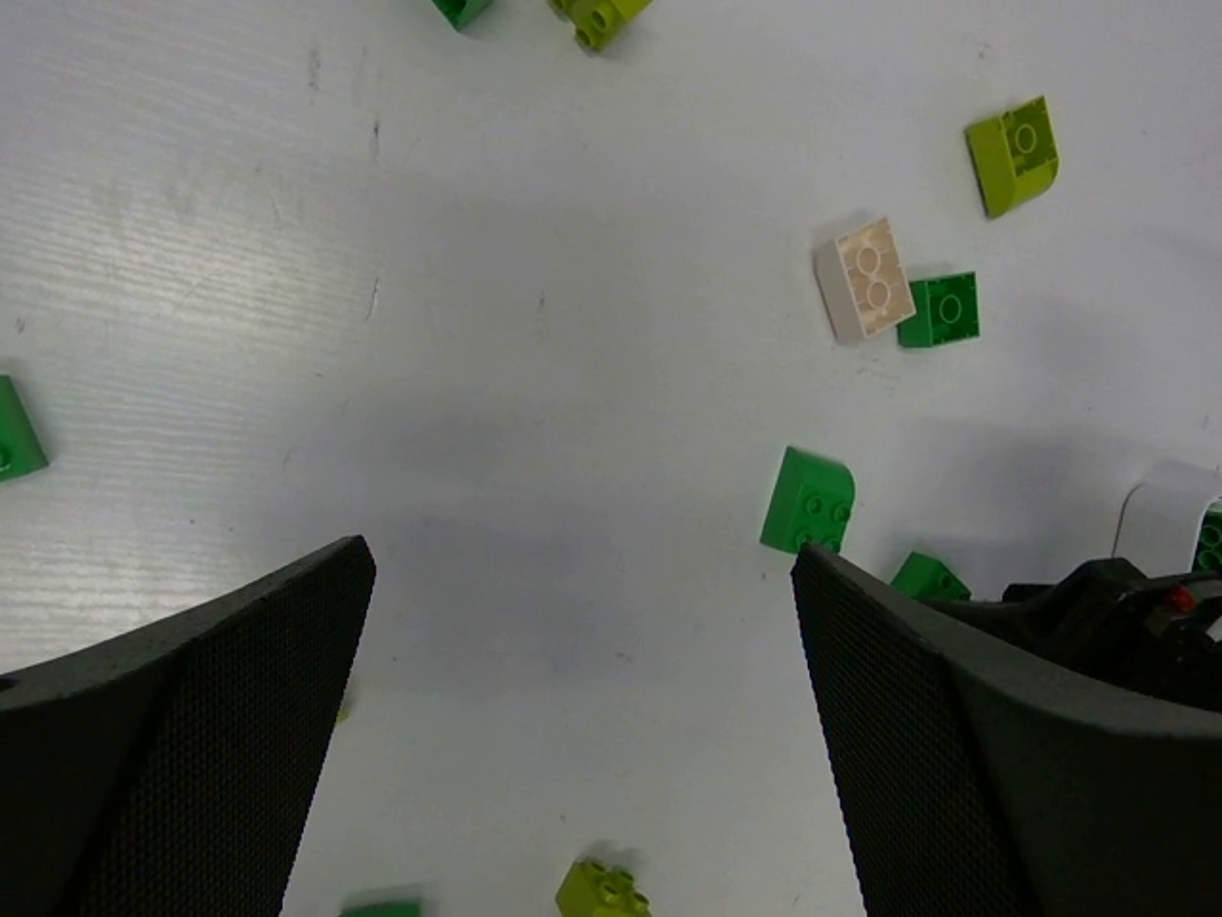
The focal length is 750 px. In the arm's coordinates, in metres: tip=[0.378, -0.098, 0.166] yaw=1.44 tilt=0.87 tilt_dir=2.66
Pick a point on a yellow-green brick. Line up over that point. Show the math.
Yellow-green brick: pixel (604, 27)
Where the gripper would land: (447, 477)
Offset right in the image ≈ 0.054 m
Offset up in the image ≈ 0.167 m
Image right, in the arm's axes = (cos(yaw), sin(yaw)) = (cos(1.44), sin(1.44)) = (0.130, 0.991)
Image up, in the arm's axes = (-sin(yaw), cos(yaw)) = (-0.991, 0.130)
Move = offset right × image right + offset up × image up = 0.054 × (0.130, 0.991) + 0.167 × (-0.991, 0.130) = (-0.158, 0.075) m
Goal = tip + move = (0.378, -0.098) + (-0.158, 0.075) = (0.220, -0.023) m
Distance to move = √((-0.158)² + 0.075²) = 0.175 m
Lined up before the move (within 0.02 m)? 0.175 ≥ 0.02, so no
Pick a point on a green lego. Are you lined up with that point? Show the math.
Green lego: pixel (1016, 157)
Where the gripper would land: (447, 477)
Offset right in the image ≈ 0.275 m
Offset up in the image ≈ 0.152 m
Image right, in the arm's axes = (cos(yaw), sin(yaw)) = (cos(1.44), sin(1.44)) = (0.130, 0.991)
Image up, in the arm's axes = (-sin(yaw), cos(yaw)) = (-0.991, 0.130)
Move = offset right × image right + offset up × image up = 0.275 × (0.130, 0.991) + 0.152 × (-0.991, 0.130) = (-0.115, 0.292) m
Goal = tip + move = (0.378, -0.098) + (-0.115, 0.292) = (0.263, 0.194) m
Distance to move = √((-0.115)² + 0.292²) = 0.314 m
Lined up (within 0.02 m)? 0.314 ≥ 0.02, so no
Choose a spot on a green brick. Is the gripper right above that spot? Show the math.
Green brick: pixel (948, 304)
Where the gripper would land: (447, 477)
Offset right in the image ≈ 0.232 m
Offset up in the image ≈ 0.078 m
Image right, in the arm's axes = (cos(yaw), sin(yaw)) = (cos(1.44), sin(1.44)) = (0.130, 0.991)
Image up, in the arm's axes = (-sin(yaw), cos(yaw)) = (-0.991, 0.130)
Move = offset right × image right + offset up × image up = 0.232 × (0.130, 0.991) + 0.078 × (-0.991, 0.130) = (-0.047, 0.240) m
Goal = tip + move = (0.378, -0.098) + (-0.047, 0.240) = (0.331, 0.142) m
Distance to move = √((-0.047)² + 0.240²) = 0.245 m
Lined up (within 0.02 m)? 0.245 ≥ 0.02, so no
